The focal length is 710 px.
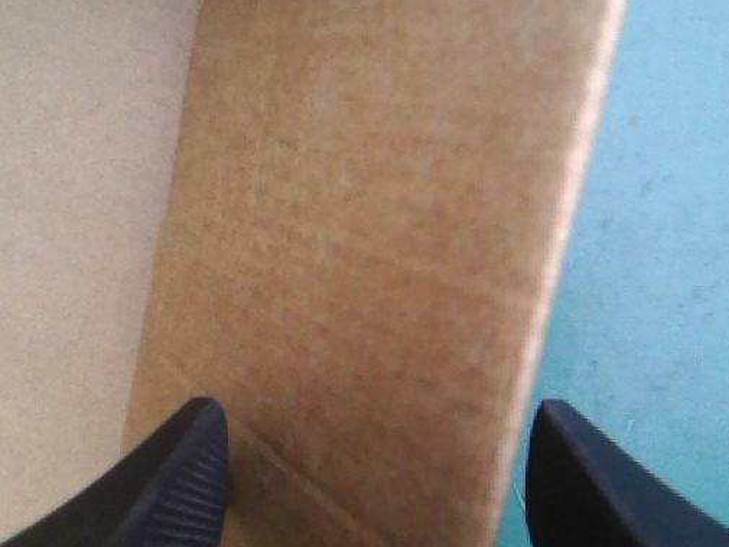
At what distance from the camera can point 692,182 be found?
0.587 ft

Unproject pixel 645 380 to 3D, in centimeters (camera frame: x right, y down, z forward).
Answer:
(7.4, 2.8, 18.8)

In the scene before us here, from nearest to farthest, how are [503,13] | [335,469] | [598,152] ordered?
[503,13], [335,469], [598,152]

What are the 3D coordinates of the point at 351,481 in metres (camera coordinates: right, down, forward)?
(-0.002, 0.031, 0.106)

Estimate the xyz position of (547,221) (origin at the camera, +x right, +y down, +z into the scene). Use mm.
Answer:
(21, -6, 81)

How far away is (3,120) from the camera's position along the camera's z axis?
0.183 meters

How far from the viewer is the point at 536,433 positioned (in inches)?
4.52

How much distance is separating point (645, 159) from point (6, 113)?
162mm

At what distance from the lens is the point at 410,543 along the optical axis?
95 mm

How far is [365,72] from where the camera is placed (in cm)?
11.0

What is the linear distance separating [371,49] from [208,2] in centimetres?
7.3

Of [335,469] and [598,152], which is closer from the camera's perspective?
[335,469]

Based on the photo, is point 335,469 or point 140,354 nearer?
point 335,469

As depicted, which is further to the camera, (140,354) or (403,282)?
(140,354)

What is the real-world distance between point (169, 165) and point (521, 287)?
4.90 inches

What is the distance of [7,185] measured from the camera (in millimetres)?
185

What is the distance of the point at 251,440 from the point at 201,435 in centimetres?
2.5

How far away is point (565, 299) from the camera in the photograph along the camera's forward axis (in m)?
0.185

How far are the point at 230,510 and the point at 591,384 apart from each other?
10.2 cm

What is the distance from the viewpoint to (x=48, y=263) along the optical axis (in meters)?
0.187

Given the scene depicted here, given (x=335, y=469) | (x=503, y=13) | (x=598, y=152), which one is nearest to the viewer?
(x=503, y=13)

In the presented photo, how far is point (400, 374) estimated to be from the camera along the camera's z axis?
3.89 inches

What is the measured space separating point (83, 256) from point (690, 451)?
6.58 inches
